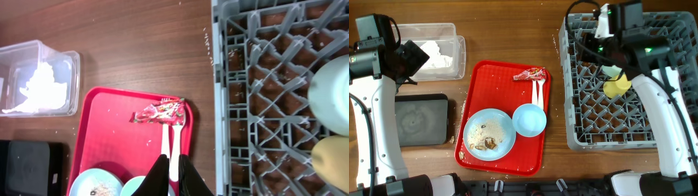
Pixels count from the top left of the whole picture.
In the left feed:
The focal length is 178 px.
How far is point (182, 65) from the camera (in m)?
0.39
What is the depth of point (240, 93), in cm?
33.8
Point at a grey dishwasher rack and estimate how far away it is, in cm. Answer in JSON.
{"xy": [240, 109], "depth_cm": 32.8}
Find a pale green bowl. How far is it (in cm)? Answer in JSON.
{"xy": [332, 98], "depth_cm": 21.6}
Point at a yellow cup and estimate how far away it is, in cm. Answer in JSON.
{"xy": [332, 158], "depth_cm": 22.3}
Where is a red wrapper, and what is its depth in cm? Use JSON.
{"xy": [161, 113], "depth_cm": 38.2}
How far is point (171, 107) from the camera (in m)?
0.37
